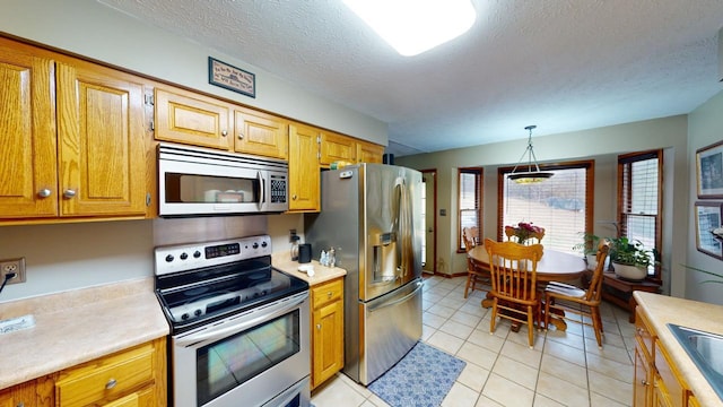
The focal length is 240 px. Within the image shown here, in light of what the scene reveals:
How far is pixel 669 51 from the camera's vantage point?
1.48m

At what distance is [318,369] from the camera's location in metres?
1.78

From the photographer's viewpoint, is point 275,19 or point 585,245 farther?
point 585,245

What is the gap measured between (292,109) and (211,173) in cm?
80

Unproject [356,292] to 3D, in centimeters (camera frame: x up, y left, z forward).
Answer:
(-69, 4, 190)

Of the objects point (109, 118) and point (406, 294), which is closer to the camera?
point (109, 118)

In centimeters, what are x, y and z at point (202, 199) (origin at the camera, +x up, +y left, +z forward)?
(2, 94, 144)

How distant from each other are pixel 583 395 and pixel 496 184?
330 centimetres

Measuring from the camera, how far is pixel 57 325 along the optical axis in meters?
1.14

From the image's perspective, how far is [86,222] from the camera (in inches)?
49.6

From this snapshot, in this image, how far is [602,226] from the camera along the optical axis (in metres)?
3.48

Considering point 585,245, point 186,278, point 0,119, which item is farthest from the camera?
point 585,245

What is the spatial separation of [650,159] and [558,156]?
907 mm

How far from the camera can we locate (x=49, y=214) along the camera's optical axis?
106 cm

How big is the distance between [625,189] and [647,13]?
308cm

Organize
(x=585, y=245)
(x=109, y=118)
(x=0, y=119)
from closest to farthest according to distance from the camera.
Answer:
1. (x=0, y=119)
2. (x=109, y=118)
3. (x=585, y=245)

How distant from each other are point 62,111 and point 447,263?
4.69m

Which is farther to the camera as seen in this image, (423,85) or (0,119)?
(423,85)

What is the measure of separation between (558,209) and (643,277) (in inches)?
50.8

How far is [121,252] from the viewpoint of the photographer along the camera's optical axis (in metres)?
1.47

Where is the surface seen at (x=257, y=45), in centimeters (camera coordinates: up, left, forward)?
(94, 62, 145)

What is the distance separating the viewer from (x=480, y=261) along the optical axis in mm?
2857

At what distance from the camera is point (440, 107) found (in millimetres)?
2387
